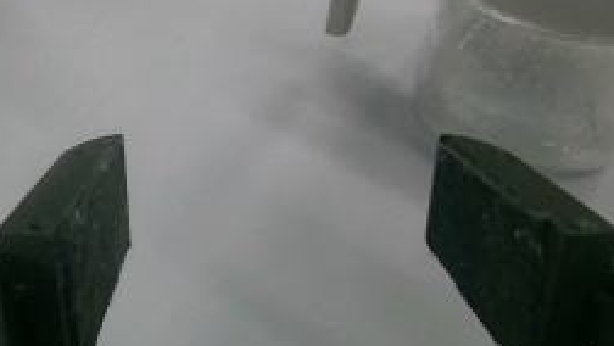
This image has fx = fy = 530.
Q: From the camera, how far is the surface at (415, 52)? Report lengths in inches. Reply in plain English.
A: The camera sees the surface at (415, 52) at a depth of 9.0 in.
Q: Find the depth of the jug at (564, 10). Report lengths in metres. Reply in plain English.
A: The jug at (564, 10) appears at a camera distance of 0.141 m.
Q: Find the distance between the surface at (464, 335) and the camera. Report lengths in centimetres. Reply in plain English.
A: The surface at (464, 335) sits 16.9 cm from the camera.
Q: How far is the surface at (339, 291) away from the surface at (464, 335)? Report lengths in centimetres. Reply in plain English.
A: distance from the surface at (339, 291) to the surface at (464, 335) is roughly 3.8 cm
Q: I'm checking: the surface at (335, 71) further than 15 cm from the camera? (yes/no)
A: yes
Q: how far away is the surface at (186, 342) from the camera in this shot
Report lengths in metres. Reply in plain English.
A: Along the camera's viewing axis, the surface at (186, 342) is 0.165 m out.
